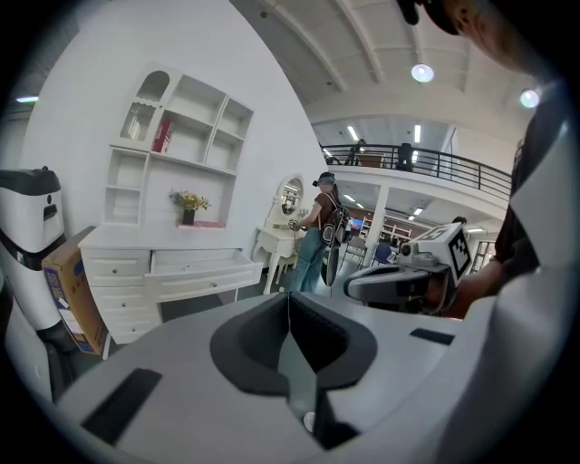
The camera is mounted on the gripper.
Distance (the surface at (x=274, y=170), the open drawer @ (x=204, y=265)):
1377 millimeters
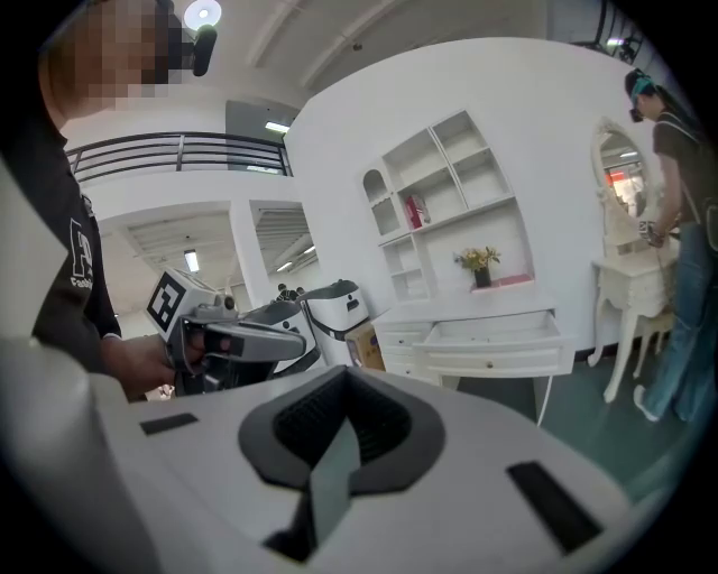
Distance (the surface at (x=419, y=338), the drawer @ (x=494, y=332)):
396 millimeters
